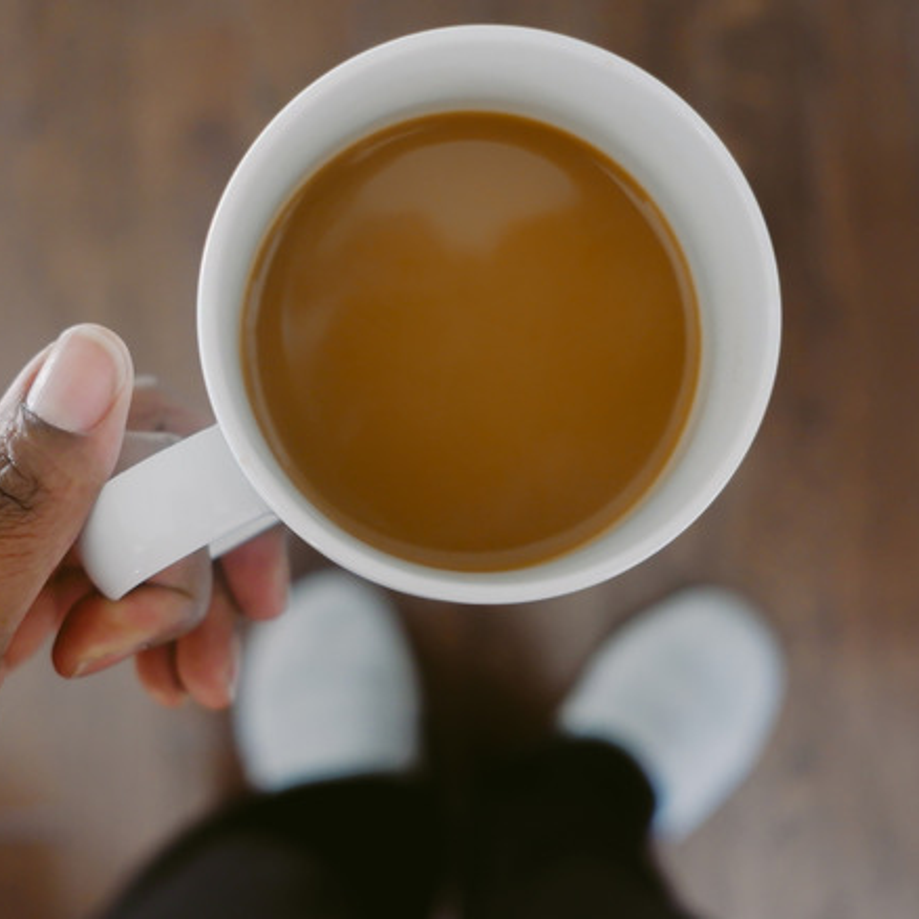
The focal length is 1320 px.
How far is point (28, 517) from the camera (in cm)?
20.5
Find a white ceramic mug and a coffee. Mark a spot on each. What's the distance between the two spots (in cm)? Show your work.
White ceramic mug: pixel (357, 108), depth ≈ 20.0 cm
Coffee: pixel (471, 343), depth ≈ 21.2 cm
Gap across the image ≈ 3.9 cm
Depth gap = 21.2 − 20.0 = 1.2 cm
Straight-line distance = √(gap across the image² + depth gap²) = √(3.9² + 1.2²) = 4.1 cm
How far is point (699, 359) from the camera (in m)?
0.216
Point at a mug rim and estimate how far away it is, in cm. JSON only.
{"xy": [252, 210], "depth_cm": 19.9}
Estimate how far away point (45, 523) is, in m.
0.206
